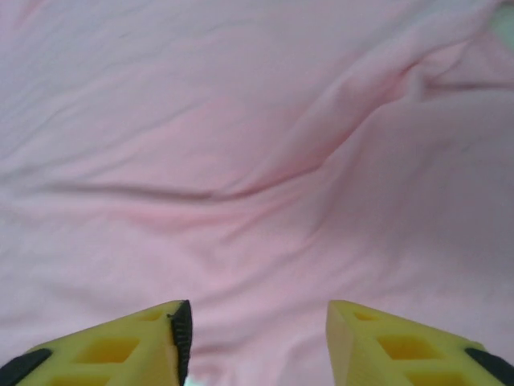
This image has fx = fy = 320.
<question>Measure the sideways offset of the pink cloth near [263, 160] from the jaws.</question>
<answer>right by 4mm</answer>
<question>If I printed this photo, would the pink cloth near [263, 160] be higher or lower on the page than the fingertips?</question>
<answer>higher</answer>
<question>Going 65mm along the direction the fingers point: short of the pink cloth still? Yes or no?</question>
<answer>yes</answer>
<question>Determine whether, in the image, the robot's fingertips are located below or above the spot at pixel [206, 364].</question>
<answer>above</answer>
